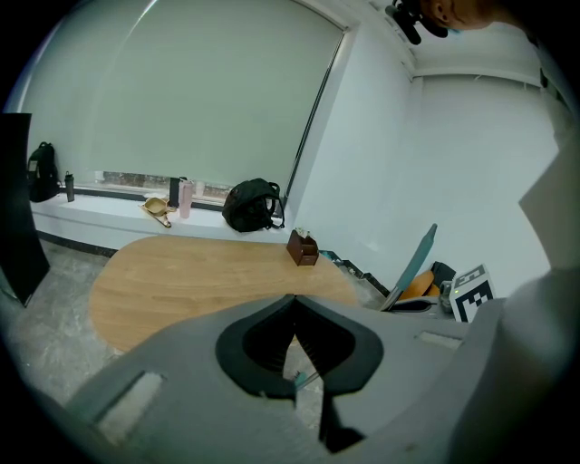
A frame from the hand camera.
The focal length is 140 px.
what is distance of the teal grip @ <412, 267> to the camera That's 174 millimetres.
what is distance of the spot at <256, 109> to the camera That's 779 millimetres.
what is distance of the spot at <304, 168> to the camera That's 1008 millimetres.
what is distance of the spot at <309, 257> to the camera That's 639 millimetres.
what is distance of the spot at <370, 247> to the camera That's 1516 millimetres.
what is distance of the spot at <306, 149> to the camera That's 1010 millimetres.
